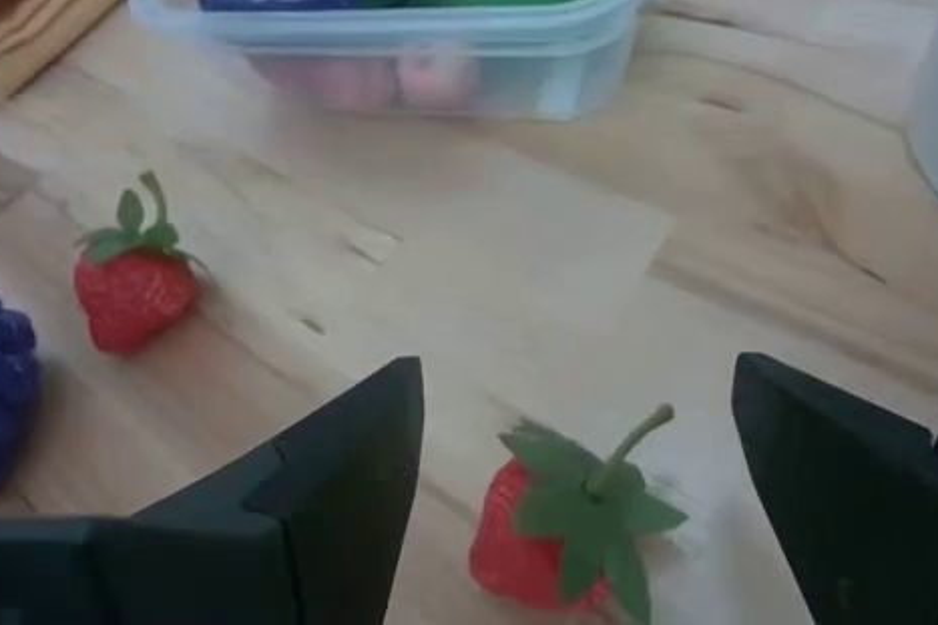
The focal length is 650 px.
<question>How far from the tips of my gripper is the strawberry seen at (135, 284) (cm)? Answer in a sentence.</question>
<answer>Measured from the fingertips, the strawberry seen at (135, 284) is 14.4 cm away.</answer>
